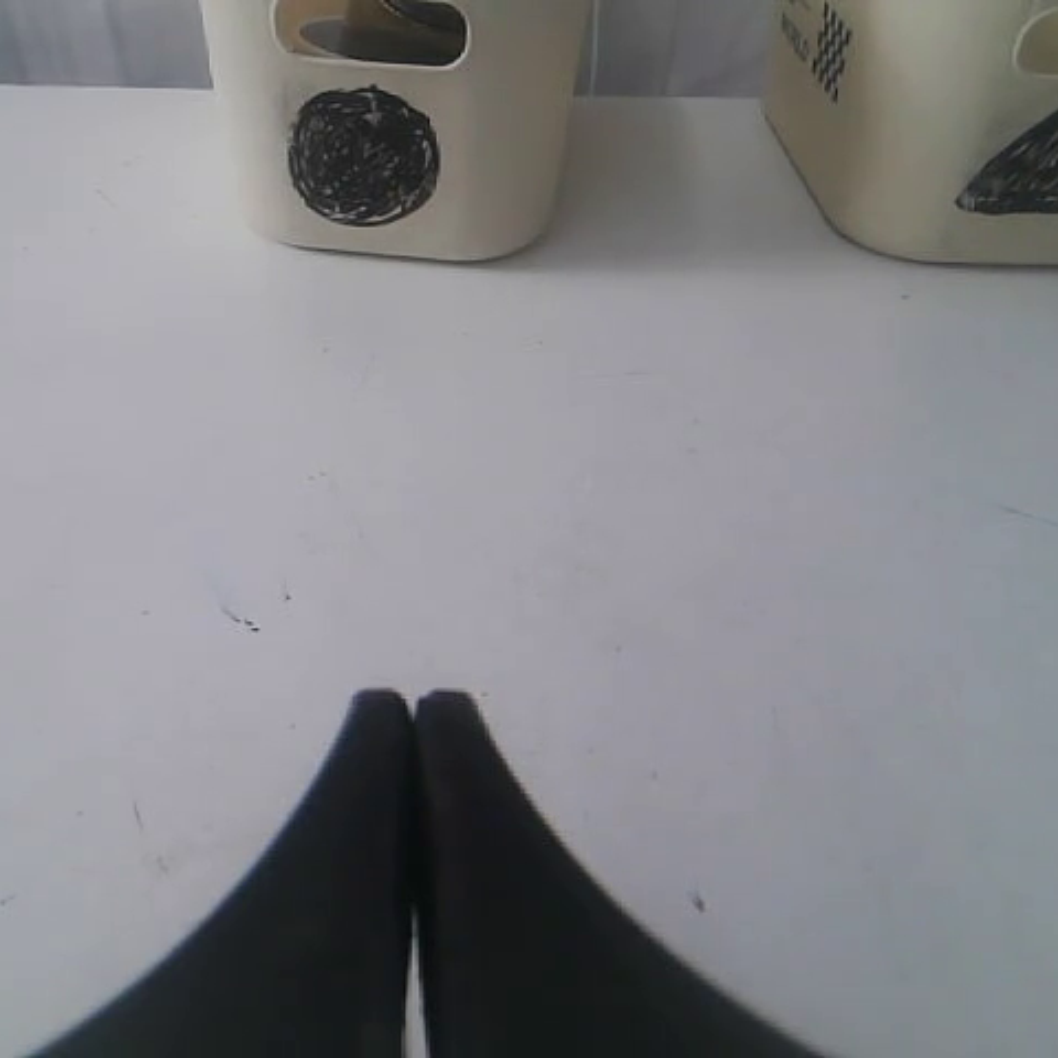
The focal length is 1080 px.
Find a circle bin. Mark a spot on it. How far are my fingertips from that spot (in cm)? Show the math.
Where the fingertips would meet: pixel (412, 769), depth ≈ 12.0 cm
Circle bin: pixel (397, 126), depth ≈ 45.2 cm
Ahead = object depth - fingertip depth = 45.2 - 12.0 = 33.2 cm
Right of the fingertips ≈ -0.1 cm
Down from the fingertips ≈ -17.9 cm
Straight-line distance = √(ahead² + right² + down²) = √(33.2² + (-0.1)² + (-17.9)²) = 37.7 cm
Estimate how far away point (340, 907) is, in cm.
7.6
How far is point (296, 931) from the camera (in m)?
0.072
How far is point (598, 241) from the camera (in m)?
0.529
